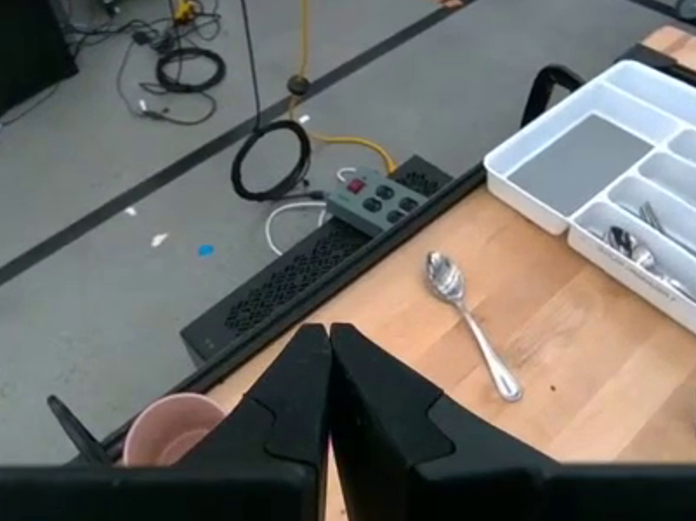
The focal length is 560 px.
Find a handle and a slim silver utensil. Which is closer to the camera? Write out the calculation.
Handle: pixel (504, 379), depth ≈ 56.2 cm
Slim silver utensil: pixel (441, 271), depth ≈ 62.4 cm
Comparison: 56.2 < 62.4
Closer: handle
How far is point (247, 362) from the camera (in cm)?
60.2
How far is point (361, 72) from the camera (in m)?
2.232
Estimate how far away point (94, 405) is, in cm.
151.3
